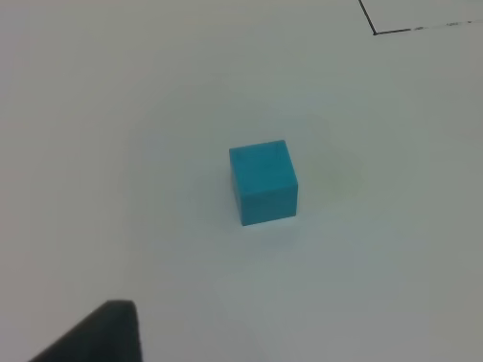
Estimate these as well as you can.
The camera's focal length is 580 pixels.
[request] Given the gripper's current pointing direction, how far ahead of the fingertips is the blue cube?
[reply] Around 241 mm
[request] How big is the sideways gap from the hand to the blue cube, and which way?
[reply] Left by 33 mm
